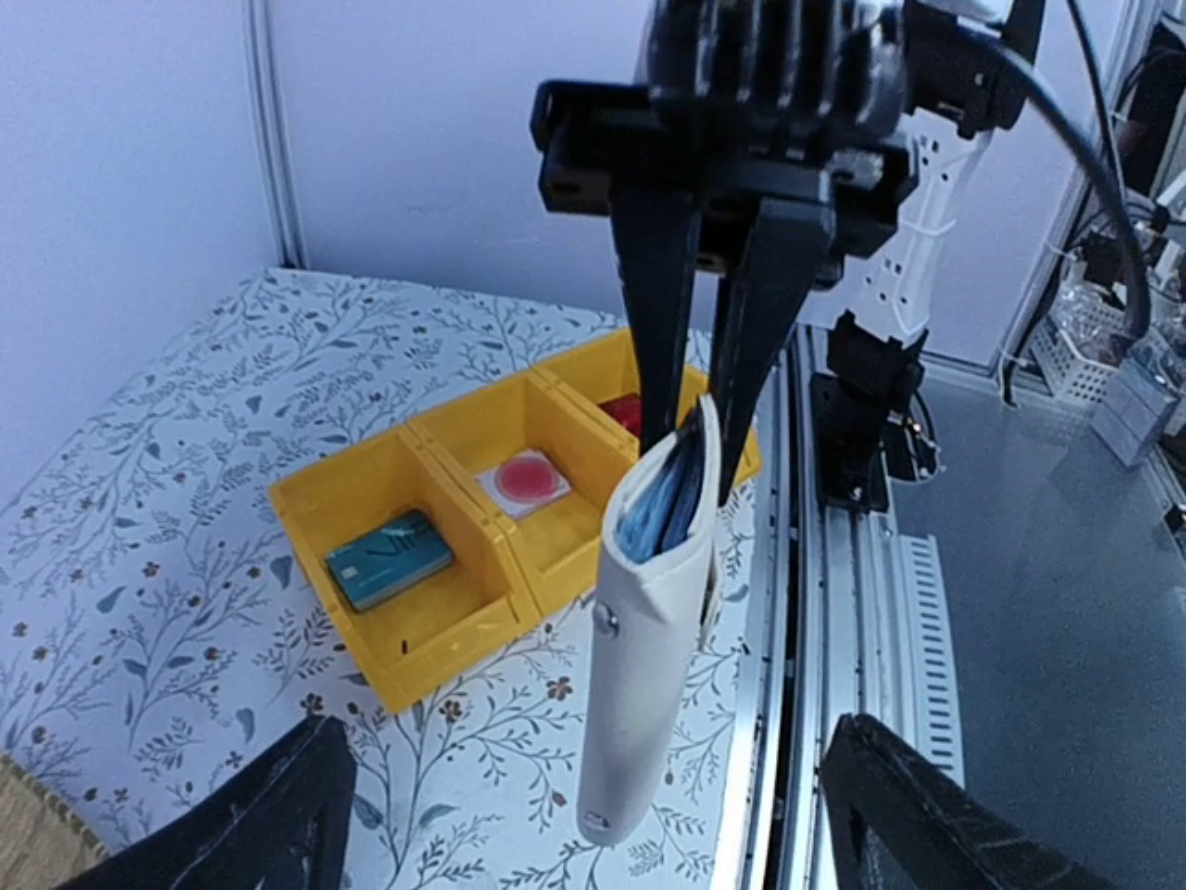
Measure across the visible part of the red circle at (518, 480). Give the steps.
Physical span ≈ 5.1 cm
Endpoints: (495, 480), (556, 480)
Span in pixels = 556 - 495 = 61 px
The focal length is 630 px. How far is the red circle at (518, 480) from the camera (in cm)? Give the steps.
Depth = focal length × physical span / span in pixels = 630 × 5.1 / 61 = 52.7 cm
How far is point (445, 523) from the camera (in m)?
0.450
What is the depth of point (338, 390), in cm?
61.6
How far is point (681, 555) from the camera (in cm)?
10.4
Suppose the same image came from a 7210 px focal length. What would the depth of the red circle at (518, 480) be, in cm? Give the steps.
Depth = focal length × physical span / span in pixels = 7210 × 5.1 / 61 = 602.8 cm
